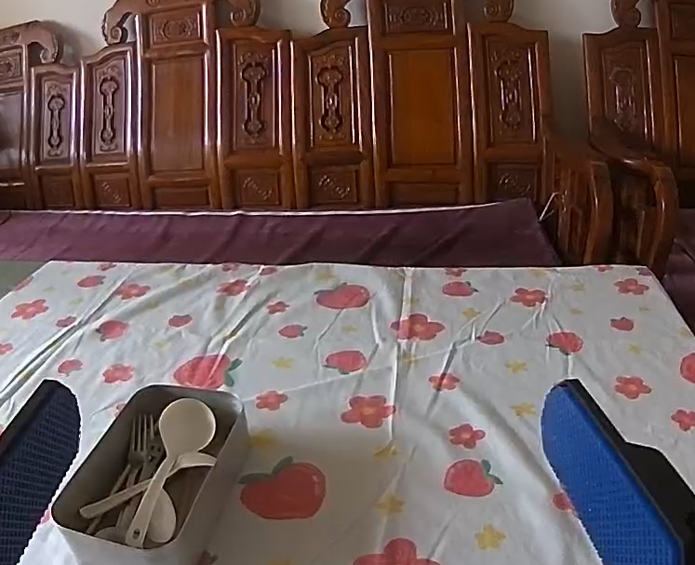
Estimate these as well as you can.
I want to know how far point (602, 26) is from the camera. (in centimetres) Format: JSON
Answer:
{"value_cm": 134.6}
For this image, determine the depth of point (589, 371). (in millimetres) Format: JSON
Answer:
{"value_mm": 630}
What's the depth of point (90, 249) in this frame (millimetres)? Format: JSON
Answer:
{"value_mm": 1342}
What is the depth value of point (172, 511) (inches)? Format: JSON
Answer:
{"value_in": 18.3}
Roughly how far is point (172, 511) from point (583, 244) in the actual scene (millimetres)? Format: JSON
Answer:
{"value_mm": 860}
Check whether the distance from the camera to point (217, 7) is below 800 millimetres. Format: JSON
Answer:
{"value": false}
